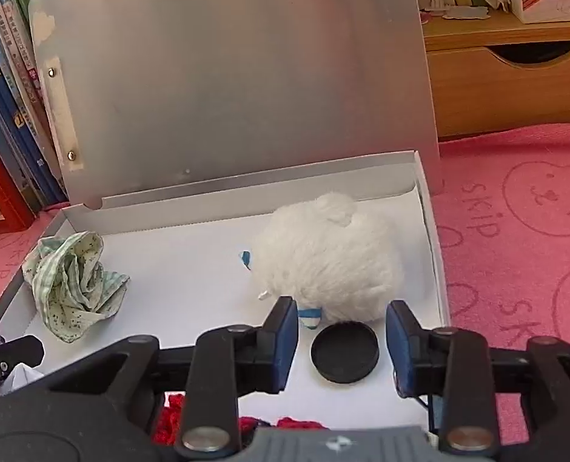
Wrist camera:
which one is more distant the black cap or the point at (201, 376)
The black cap
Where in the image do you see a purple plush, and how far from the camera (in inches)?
Not in frame
Report the depth value at the white plush. Use inches. Roughly is fine.
9 inches
Locate any box and estimate the distance from the camera (inches).
(200, 264), 12 inches
What's the depth of the point at (25, 159) in this frame, in inches? Roughly is fine.
16 inches
